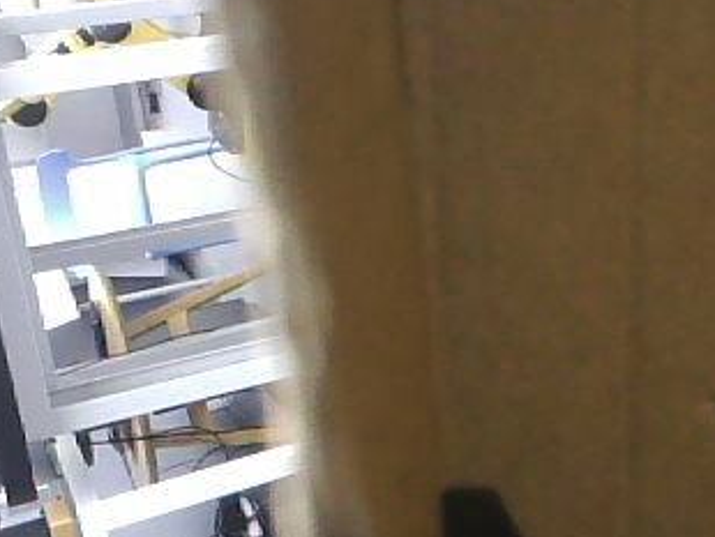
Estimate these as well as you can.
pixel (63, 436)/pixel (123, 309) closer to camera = pixel (63, 436)
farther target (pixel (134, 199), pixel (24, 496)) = pixel (134, 199)
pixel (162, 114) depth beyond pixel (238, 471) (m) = 2.60
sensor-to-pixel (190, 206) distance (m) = 4.03
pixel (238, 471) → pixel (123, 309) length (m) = 1.58
